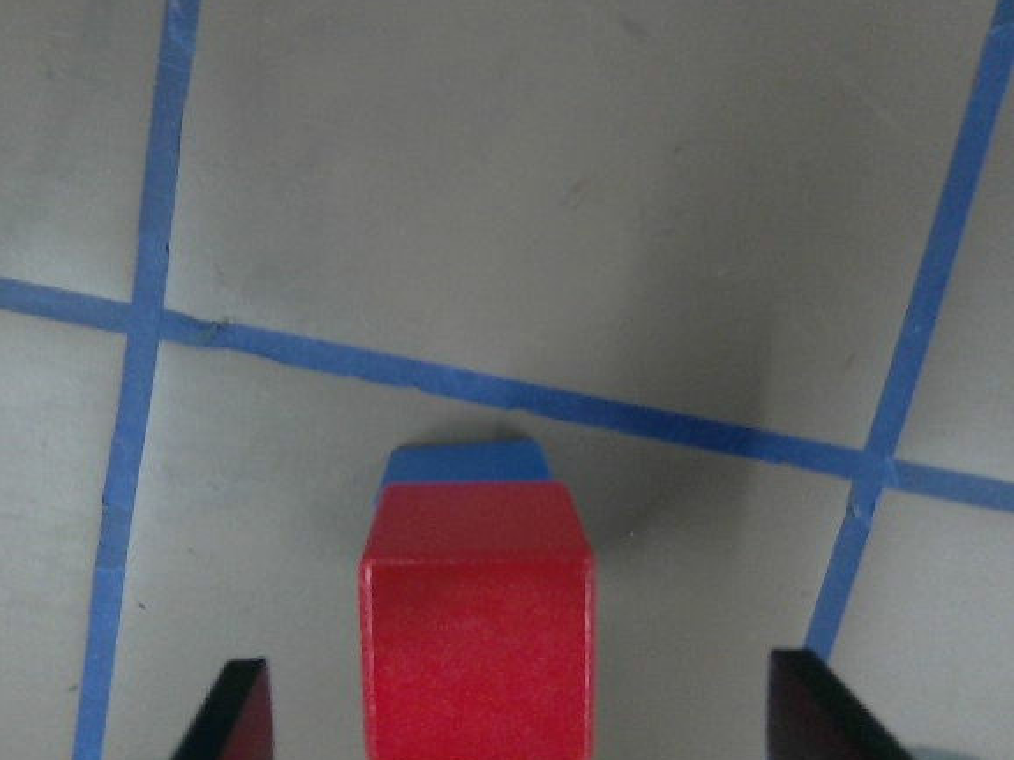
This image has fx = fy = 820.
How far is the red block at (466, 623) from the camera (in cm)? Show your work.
Actual size ≈ 4.7 cm
Endpoints: (362, 623), (593, 623)
Size in the image = 593 - 362 = 231 px
Distance = focal length × actual size / size in the image = 820 × 4.7 / 231 = 16.7 cm
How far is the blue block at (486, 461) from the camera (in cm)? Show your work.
Actual size ≈ 4.7 cm
Endpoints: (389, 466), (546, 459)
Size in the image = √((546 - 389)² + (466 - 459)²) = 157 px
Distance = focal length × actual size / size in the image = 820 × 4.7 / 157 = 24.5 cm
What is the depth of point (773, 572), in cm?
27.1
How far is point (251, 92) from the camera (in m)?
0.243
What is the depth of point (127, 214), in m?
0.250
